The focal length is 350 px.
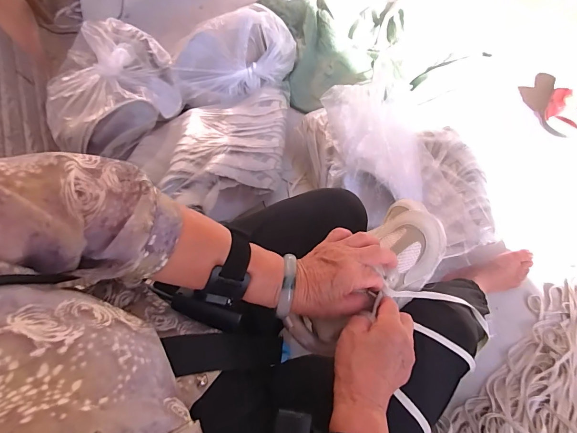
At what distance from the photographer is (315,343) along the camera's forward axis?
40.5 centimetres

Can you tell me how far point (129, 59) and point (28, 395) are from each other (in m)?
0.920

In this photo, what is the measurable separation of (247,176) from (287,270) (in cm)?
49.9

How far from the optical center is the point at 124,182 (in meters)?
0.284

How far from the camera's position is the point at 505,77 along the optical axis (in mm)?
1003

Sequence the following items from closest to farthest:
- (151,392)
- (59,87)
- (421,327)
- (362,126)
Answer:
(151,392) < (421,327) < (362,126) < (59,87)

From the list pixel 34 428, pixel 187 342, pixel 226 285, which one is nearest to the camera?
pixel 34 428

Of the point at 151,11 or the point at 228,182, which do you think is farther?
the point at 151,11

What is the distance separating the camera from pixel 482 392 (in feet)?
2.196

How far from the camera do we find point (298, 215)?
1.490 ft

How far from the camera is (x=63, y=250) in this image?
244 millimetres

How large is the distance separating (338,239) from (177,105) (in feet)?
2.423

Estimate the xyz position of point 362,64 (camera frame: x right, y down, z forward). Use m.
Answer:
(0.242, -0.493, 1.113)

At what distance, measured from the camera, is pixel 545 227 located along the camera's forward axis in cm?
82.0

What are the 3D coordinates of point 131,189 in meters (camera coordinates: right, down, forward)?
(-0.122, -0.021, 0.284)

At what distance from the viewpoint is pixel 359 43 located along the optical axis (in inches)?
44.71

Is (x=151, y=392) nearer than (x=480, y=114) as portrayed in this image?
Yes

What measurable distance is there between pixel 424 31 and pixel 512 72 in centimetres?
30.2

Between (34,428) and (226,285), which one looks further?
(226,285)

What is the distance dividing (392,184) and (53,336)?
0.622 meters

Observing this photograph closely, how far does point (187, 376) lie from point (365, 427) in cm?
14.4

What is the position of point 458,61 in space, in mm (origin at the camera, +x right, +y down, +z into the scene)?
(520, -473, 1027)

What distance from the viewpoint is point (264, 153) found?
860mm
